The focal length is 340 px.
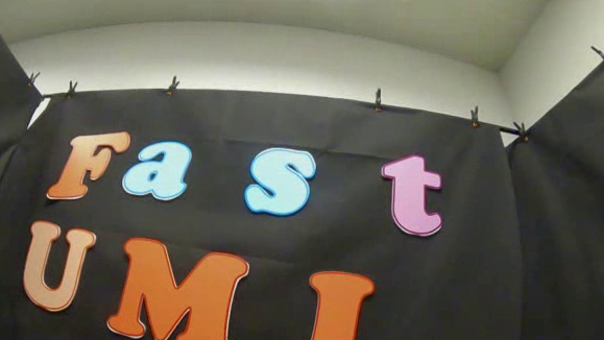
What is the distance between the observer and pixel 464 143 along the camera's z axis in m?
1.04

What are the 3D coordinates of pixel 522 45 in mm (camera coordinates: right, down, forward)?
(1493, -1049, 1784)

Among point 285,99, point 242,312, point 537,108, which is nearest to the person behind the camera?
point 242,312

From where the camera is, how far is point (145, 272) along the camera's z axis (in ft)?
2.55

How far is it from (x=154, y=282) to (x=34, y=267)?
18.67 inches

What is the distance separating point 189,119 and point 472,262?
3.404ft

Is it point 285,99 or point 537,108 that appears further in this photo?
point 537,108

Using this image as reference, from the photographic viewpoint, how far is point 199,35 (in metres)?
2.09

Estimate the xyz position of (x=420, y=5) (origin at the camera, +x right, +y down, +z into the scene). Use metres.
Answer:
(0.763, -1.252, 1.844)

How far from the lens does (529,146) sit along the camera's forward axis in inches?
38.27

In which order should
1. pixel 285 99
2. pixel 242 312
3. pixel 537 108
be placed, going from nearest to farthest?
1. pixel 242 312
2. pixel 285 99
3. pixel 537 108

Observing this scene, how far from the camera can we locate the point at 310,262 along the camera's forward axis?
31.54 inches

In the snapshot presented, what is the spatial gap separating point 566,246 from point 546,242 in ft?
0.29

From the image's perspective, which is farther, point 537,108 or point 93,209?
point 537,108

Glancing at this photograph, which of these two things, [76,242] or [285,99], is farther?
[285,99]

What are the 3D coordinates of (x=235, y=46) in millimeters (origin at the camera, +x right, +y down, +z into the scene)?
(-431, -946, 2057)

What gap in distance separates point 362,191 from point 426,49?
73.30 inches

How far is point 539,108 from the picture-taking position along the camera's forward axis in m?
1.59

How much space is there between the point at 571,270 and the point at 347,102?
3.041 feet

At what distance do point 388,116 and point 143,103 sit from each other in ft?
3.01

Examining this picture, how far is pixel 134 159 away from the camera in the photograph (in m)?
1.01

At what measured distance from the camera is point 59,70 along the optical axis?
1931mm

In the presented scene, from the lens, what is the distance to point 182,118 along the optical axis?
3.678 ft
